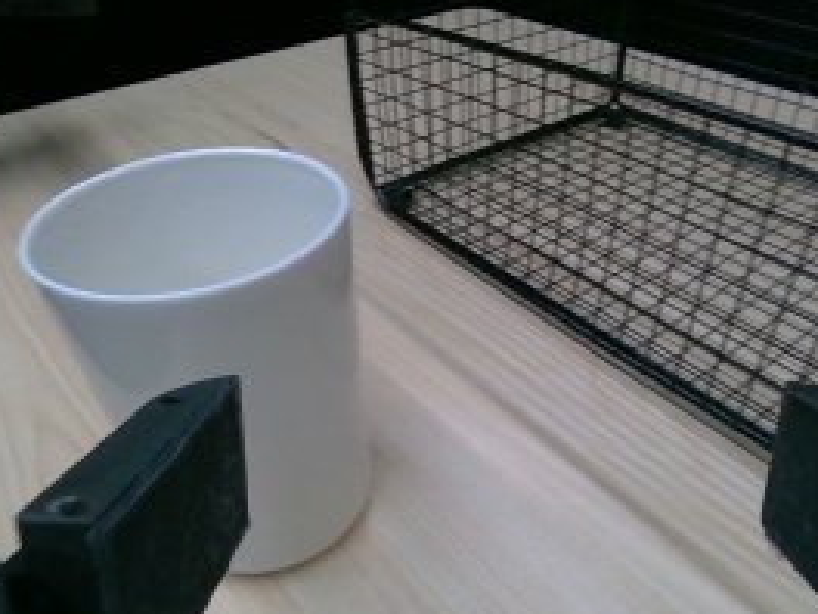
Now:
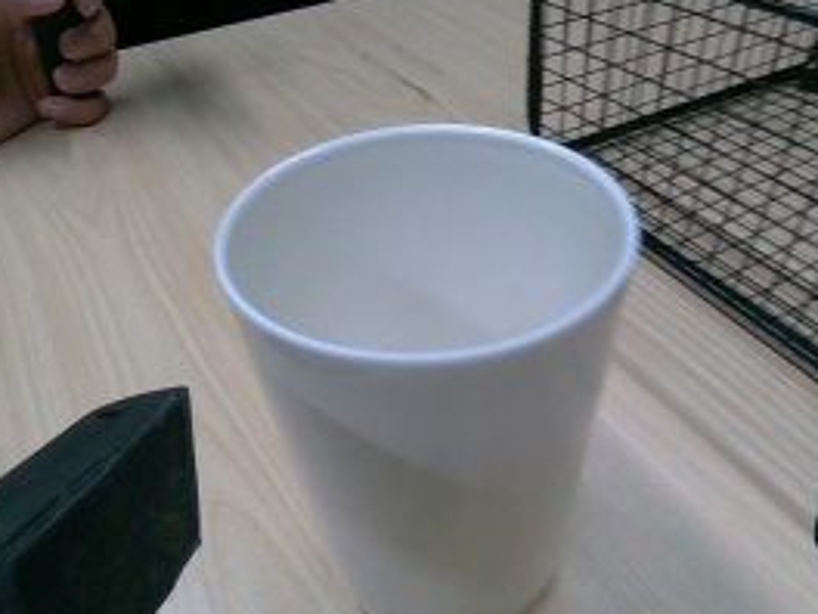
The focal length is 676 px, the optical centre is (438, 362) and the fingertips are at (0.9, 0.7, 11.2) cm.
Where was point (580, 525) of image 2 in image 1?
[389, 479]
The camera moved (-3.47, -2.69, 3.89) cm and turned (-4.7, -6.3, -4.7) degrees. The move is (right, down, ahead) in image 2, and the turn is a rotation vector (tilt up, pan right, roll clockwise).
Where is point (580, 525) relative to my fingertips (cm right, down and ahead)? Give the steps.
Match in image 1: (389, 479)
Lens distortion: small
With the camera's turn undone = (389, 479) rotated by (4.7, 6.3, 4.7) degrees = (456, 421)
Disparity in x = 456 - 580 = -124 px
Pixels from centre = 456 - 438 = 18 px
Depth = (focal length * move right - pixels from centre * move ahead) / disparity = (676 * (-3.47) - 18 * 3.89) / (-124) = (-2345.72 - 70.02) / (-124) = -2415.74 / (-124) = 19.5 cm
Right of the camera = (x - centre x) * depth / focal length = (580 - 438) * 19.5 / 676 = 4.1 cm
Down from the camera = (y - centre y) * depth / focal length = (525 - 362) * 19.5 / 676 = 4.7 cm
Offset = (right, down, depth) - fingertips = (4.1, 4.7, 19.5) - (0.9, 0.7, 11.2) = (3.2, 4.0, 8.3) cm
Between the fingers? no
